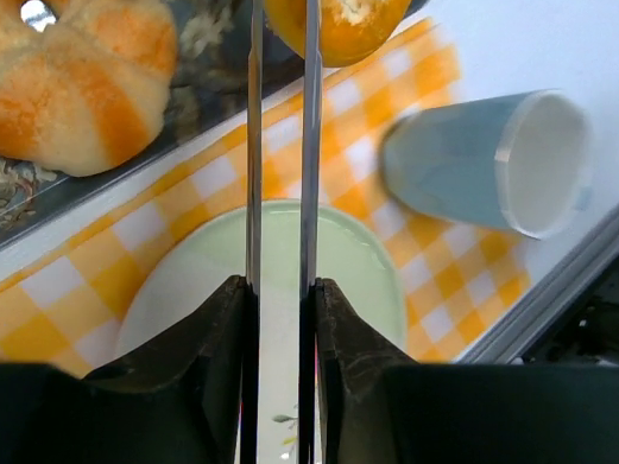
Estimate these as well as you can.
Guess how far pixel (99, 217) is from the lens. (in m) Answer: 0.24m.
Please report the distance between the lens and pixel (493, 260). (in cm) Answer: 40cm.
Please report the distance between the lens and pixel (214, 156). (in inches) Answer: 11in.
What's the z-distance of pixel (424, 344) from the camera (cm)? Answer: 38cm.
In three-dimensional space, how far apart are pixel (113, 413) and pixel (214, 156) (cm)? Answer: 23cm.
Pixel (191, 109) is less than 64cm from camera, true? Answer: Yep.
